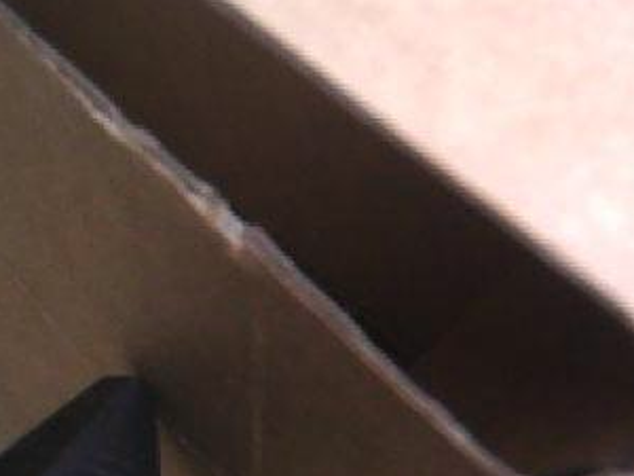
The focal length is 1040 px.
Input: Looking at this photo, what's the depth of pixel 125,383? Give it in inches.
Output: About 4.6 inches from the camera.
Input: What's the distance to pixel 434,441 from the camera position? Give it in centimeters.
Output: Its depth is about 8.1 centimeters.
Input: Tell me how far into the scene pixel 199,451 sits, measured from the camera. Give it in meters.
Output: The depth is 0.127 meters.
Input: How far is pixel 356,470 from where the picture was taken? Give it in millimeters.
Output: Somewhere near 95 millimeters.
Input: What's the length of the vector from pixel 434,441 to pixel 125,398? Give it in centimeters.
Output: 4.3 centimeters or so.
